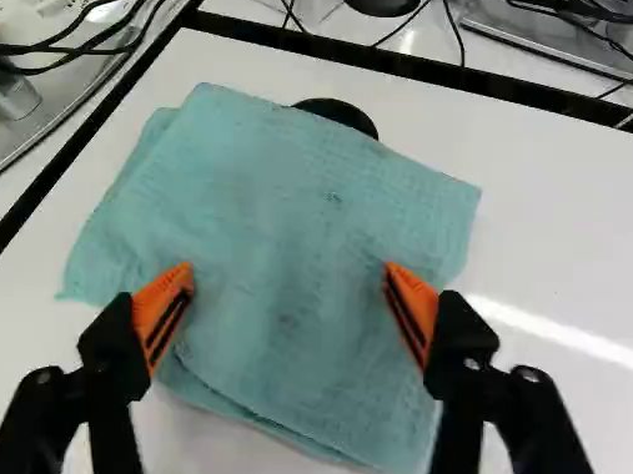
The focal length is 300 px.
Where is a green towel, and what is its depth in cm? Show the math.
Position in the image: (285, 213)
Endpoints: (226, 415), (348, 125)
Span in the image = sqrt((348 - 226)^2 + (415 - 125)^2) = 315 px
Physical span: about 20.1 cm
Depth = focal length * physical span / span in the image = 300 * 20.1 / 315 = 19.1 cm
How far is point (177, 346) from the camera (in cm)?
16.6
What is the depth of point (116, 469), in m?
0.080
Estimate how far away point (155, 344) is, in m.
0.138
